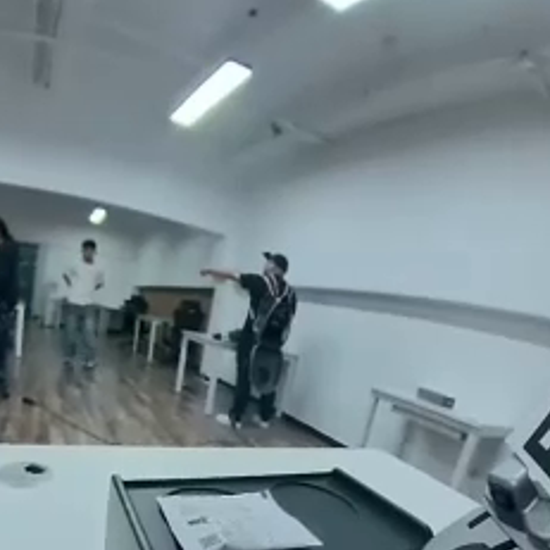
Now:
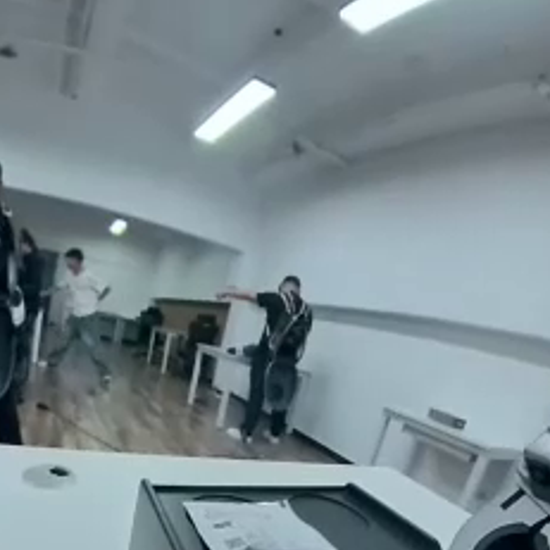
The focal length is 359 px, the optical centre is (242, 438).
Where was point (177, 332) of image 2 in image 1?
[162, 319]
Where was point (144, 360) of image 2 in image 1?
[129, 349]
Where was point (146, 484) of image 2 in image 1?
[116, 480]
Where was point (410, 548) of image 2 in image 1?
[400, 536]
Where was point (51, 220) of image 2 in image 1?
[29, 211]
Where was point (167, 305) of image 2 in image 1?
[151, 293]
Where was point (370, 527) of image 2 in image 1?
[357, 515]
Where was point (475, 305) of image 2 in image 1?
[461, 283]
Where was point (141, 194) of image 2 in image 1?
[119, 181]
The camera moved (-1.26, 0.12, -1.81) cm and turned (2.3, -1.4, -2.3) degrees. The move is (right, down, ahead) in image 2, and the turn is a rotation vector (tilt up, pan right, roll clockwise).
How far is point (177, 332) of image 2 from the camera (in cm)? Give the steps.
In image 1: (162, 319)
Lens distortion: small
Corrected for the turn = (162, 319) rotated by (-2.3, 1.4, 2.3) degrees = (177, 332)
Shift in x = 177 - 177 = 0 px, too small to triangulate
Estimated depth ≈ 521.5 cm
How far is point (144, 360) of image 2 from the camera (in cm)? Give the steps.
In image 1: (129, 349)
Lens distortion: small
Corrected for the turn = (129, 349) rotated by (-2.3, 1.4, 2.3) degrees = (143, 361)
Shift in x = 143 - 144 = -1 px, too small to triangulate
Estimated depth ≈ 546.6 cm
